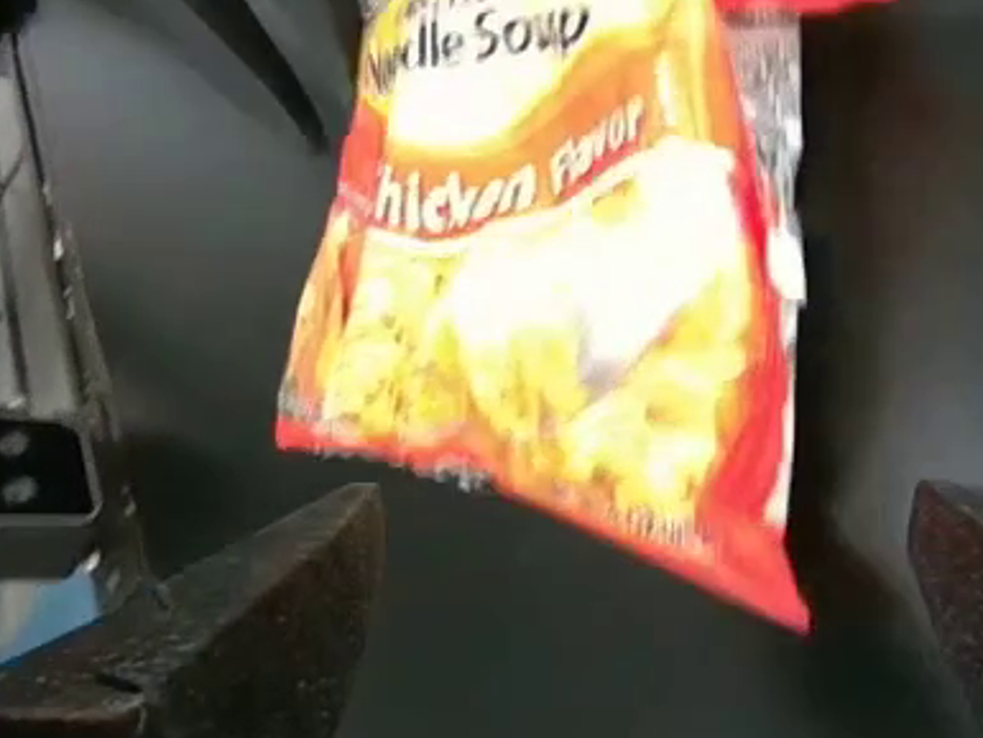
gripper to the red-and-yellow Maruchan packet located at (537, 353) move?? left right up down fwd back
Left 1.9 cm; up 1.3 cm; forward 3.6 cm.
